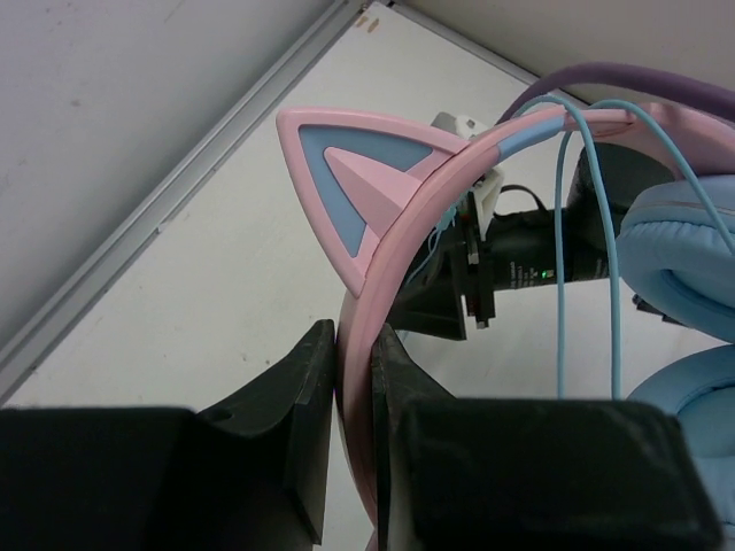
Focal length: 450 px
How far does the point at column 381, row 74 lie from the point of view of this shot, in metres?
Roughly 0.650 metres.
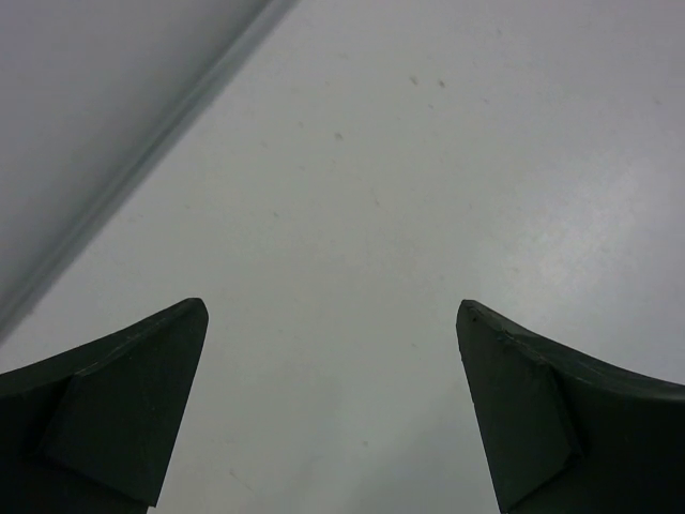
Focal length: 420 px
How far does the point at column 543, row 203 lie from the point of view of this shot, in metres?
Roughly 0.332 metres.
